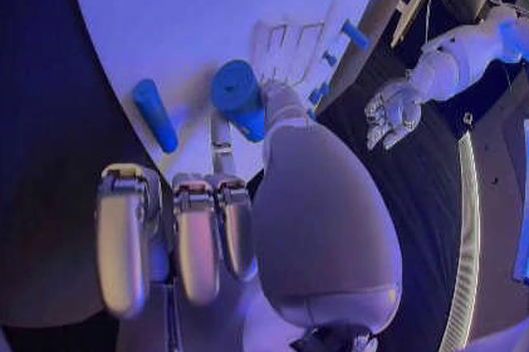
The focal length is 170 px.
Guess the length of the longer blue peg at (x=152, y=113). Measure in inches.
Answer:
1.7 in.
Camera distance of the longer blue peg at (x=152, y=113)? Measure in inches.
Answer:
3.3 in.
